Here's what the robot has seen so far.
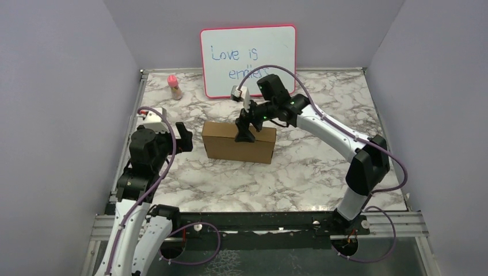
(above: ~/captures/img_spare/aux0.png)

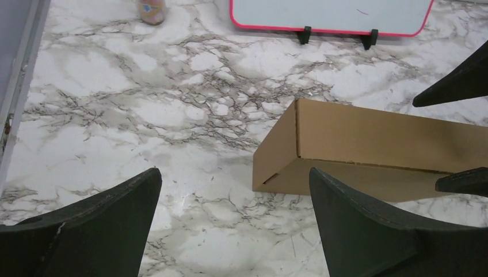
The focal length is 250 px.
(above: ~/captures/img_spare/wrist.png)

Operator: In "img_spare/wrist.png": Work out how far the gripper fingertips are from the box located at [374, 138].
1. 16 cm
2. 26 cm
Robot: 1
